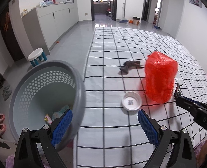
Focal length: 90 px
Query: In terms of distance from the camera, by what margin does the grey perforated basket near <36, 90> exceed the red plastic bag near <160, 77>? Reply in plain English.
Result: Looks like 5.0 inches.
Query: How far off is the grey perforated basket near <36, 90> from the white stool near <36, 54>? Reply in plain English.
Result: roughly 36.0 inches
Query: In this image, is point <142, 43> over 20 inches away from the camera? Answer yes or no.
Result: no
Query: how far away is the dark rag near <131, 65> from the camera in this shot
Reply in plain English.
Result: The dark rag near <131, 65> sits about 8.6 inches away.
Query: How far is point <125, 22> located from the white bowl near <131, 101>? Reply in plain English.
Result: It's about 114.9 inches.
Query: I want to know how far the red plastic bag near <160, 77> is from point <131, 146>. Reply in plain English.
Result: 5.2 inches or so.
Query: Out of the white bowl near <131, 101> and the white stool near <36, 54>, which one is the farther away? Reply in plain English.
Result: The white stool is farther.
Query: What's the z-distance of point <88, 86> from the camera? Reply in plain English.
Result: Maybe 7.5 inches.
